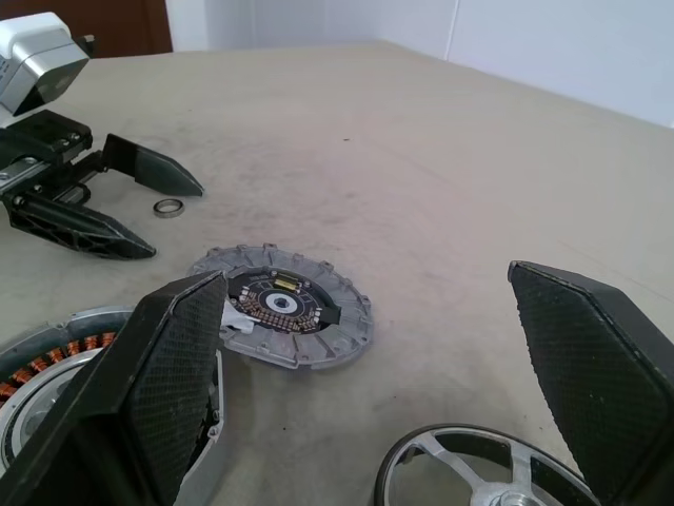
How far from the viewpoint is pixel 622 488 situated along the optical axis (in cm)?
6.4

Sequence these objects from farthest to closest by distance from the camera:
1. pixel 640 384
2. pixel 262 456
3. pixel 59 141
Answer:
pixel 59 141 > pixel 262 456 > pixel 640 384

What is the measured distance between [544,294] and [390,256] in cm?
17.9

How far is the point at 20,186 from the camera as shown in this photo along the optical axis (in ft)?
0.69

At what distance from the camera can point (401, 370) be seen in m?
0.19

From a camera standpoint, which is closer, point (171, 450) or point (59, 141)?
point (171, 450)

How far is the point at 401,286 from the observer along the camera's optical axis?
0.24 metres

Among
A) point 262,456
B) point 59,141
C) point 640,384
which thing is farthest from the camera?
point 59,141

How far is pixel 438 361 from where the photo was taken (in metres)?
0.20

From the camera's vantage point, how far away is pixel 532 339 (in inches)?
3.63

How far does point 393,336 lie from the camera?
209 mm

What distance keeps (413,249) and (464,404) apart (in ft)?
0.38

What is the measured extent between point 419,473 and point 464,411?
42mm

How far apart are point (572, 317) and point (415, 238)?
209mm

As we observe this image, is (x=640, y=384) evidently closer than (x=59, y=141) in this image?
Yes

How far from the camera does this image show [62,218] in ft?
0.70

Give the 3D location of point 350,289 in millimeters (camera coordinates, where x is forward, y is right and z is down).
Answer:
(207, 9, 19)

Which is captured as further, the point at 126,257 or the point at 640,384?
the point at 126,257

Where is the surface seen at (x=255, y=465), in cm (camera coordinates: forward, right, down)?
(15.0, -2.8, 7.8)

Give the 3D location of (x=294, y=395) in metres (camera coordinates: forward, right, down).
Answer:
(0.175, -0.016, 0.062)

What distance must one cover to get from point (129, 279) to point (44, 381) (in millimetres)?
87

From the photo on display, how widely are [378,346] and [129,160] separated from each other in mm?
213

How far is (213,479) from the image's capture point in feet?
0.46
